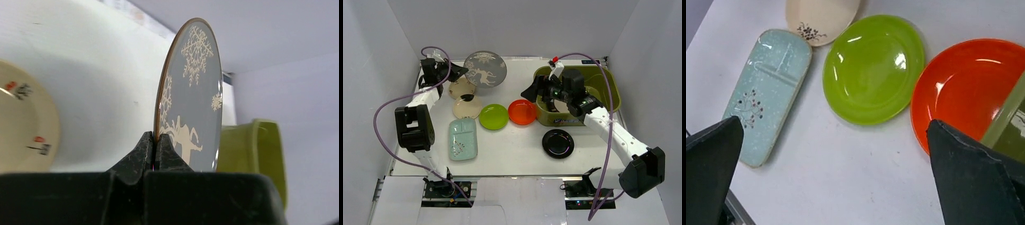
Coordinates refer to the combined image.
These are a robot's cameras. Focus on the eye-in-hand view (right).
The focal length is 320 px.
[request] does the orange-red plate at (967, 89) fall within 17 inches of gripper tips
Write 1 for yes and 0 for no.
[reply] 1
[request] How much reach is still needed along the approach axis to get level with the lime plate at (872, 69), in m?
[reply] Roughly 0.218 meters.
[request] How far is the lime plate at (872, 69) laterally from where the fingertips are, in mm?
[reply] Right: 39 millimeters.
